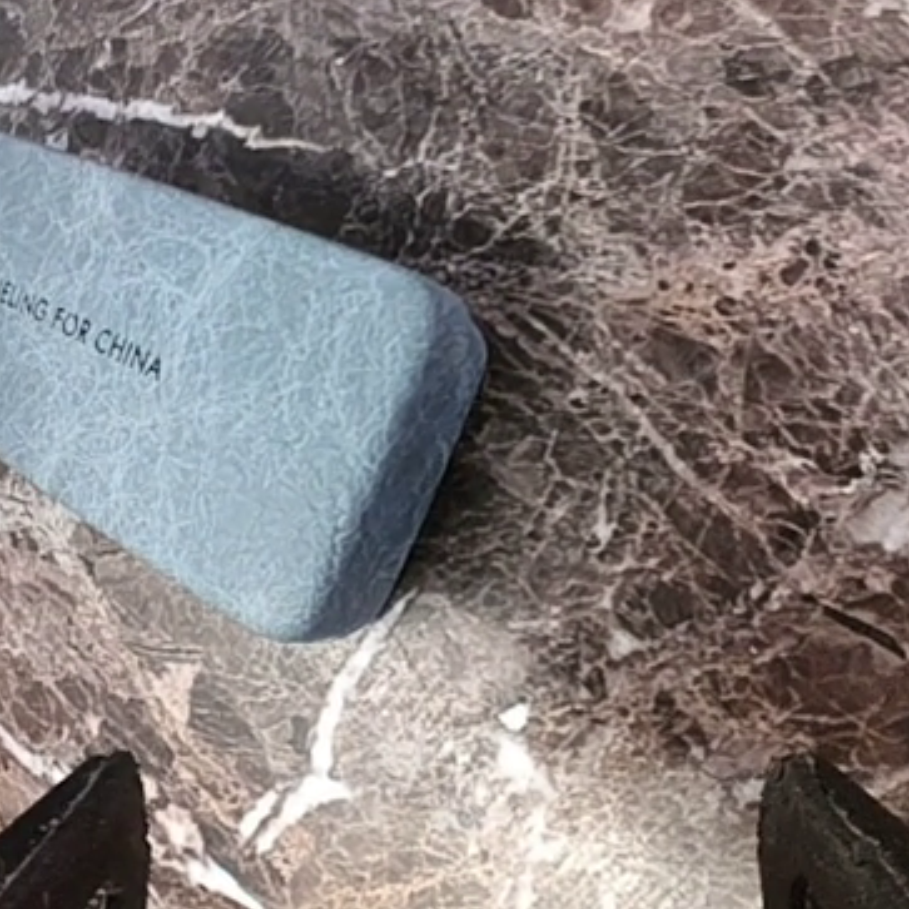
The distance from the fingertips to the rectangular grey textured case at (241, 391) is 0.077 metres.
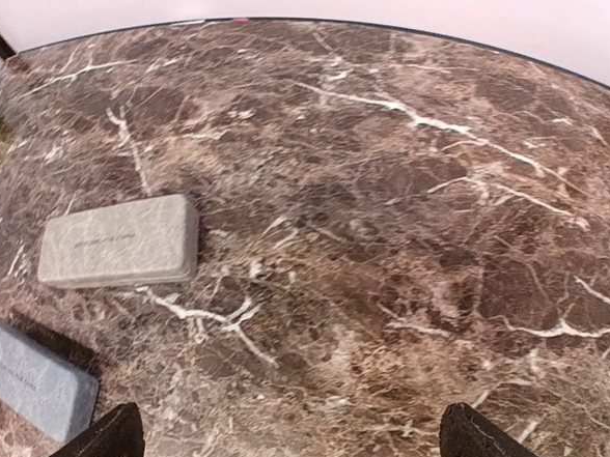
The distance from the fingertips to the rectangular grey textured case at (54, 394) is 0.251 metres.
